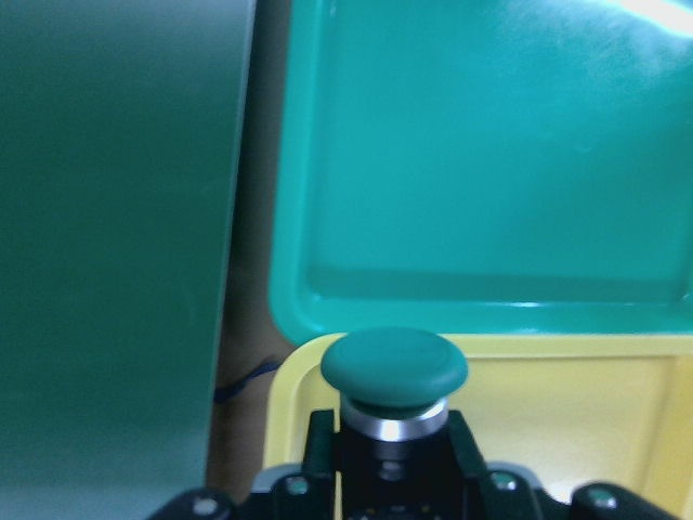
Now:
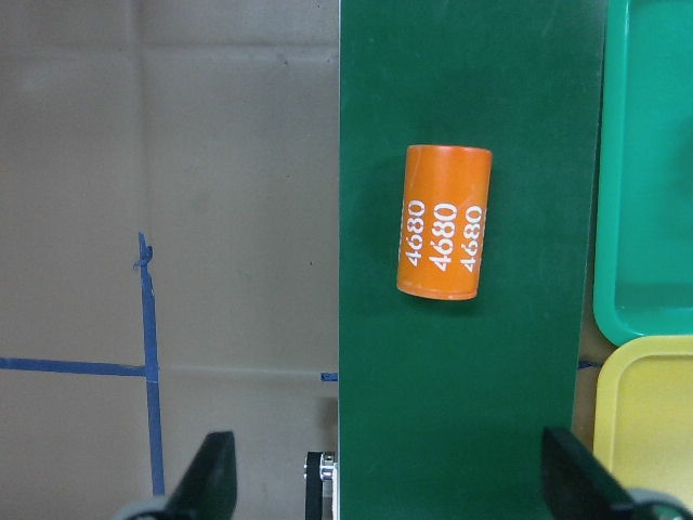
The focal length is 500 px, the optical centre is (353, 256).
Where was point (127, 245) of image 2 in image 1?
out of view
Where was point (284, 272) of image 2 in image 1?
out of view
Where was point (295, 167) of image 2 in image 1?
out of view
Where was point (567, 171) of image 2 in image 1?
[201, 92]
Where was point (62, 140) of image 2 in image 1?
out of view
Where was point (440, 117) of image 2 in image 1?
out of view
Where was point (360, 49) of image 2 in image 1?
out of view
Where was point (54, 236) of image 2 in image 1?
out of view
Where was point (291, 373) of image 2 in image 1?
out of view
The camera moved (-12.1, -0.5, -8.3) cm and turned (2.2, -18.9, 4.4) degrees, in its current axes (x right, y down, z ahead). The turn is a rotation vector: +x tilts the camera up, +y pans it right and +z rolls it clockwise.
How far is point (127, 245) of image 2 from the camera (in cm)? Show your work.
Same point in image 1: out of view, so can't triangulate
Estimated depth ≈ 38.8 cm
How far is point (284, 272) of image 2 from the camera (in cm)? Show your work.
Same point in image 1: out of view, so can't triangulate
Estimated depth ≈ 38.2 cm
